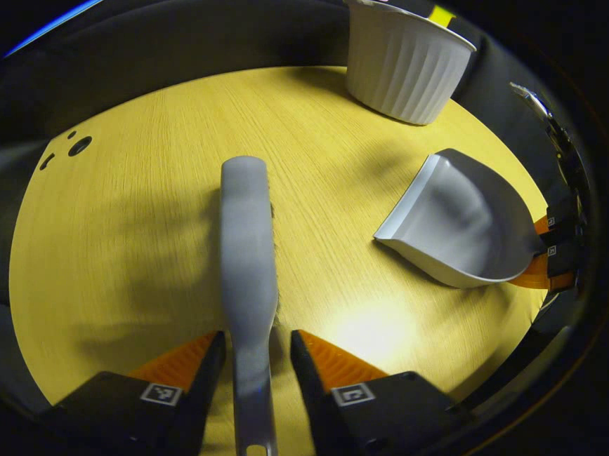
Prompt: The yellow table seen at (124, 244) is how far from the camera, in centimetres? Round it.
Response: 17 centimetres or so.

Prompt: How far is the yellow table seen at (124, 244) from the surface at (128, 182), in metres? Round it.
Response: Just about 0.09 metres.

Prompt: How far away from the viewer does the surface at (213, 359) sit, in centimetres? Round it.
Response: Estimated at 10 centimetres.

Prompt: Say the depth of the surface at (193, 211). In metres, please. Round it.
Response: It's roughly 0.19 metres from the lens.

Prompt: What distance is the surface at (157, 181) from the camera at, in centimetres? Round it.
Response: Roughly 20 centimetres.

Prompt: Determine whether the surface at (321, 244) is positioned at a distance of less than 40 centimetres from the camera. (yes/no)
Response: Yes.

